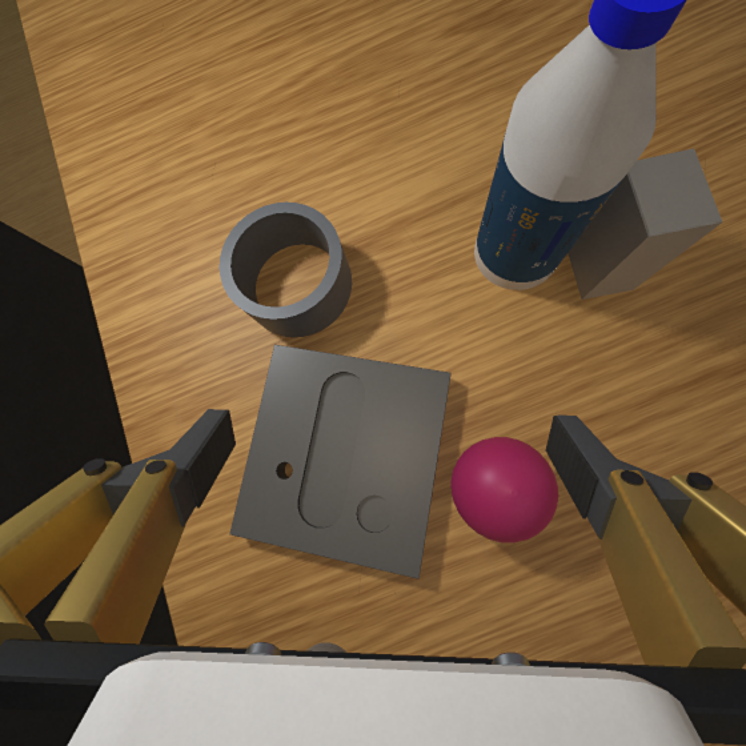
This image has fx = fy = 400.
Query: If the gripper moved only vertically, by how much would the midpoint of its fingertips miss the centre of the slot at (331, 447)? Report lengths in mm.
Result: 54
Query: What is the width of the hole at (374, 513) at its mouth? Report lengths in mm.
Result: 26
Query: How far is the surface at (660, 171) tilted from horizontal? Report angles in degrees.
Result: 0
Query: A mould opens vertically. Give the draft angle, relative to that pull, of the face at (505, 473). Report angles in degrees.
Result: 69
